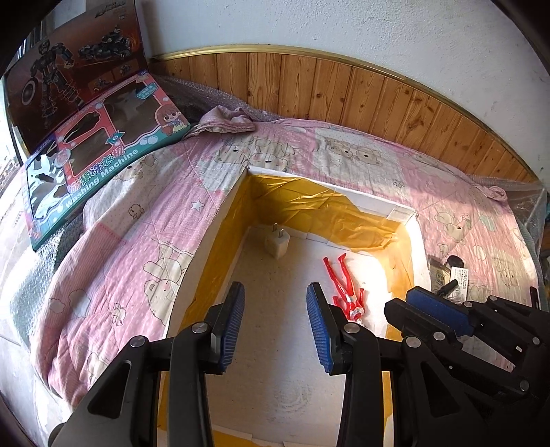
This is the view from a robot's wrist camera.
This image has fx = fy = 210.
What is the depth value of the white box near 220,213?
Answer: 9 in
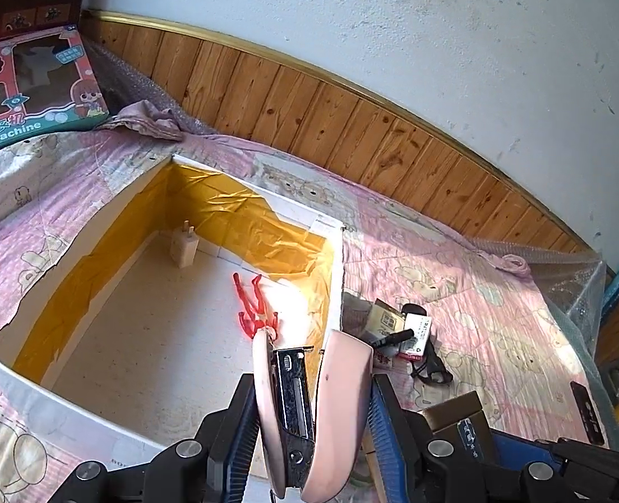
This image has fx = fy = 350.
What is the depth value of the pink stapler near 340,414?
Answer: 4 in
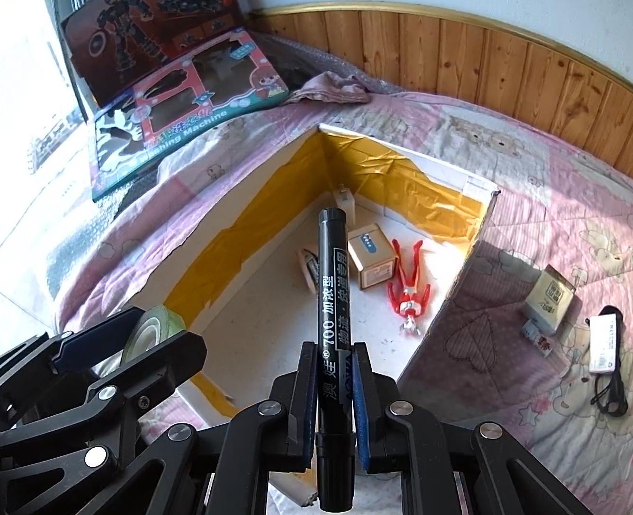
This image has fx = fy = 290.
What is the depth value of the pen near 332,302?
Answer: 5 in
